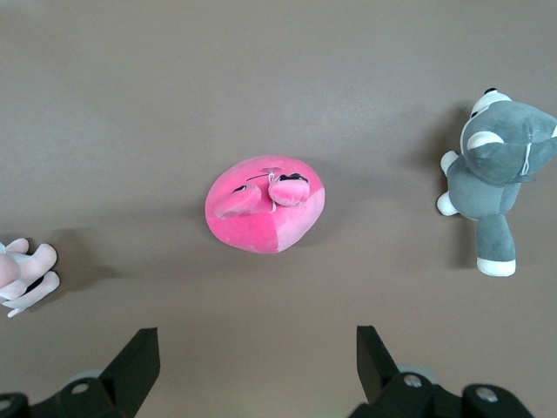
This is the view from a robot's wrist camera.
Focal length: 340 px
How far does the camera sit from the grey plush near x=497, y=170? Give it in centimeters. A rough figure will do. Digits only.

46

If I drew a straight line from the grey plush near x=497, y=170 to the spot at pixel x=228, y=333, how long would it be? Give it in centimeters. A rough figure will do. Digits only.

53

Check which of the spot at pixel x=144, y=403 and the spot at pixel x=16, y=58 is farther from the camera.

spot at pixel x=144, y=403

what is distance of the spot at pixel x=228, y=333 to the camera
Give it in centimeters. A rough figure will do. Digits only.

65

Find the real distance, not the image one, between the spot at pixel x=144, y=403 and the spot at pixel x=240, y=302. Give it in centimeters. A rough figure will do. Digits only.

30

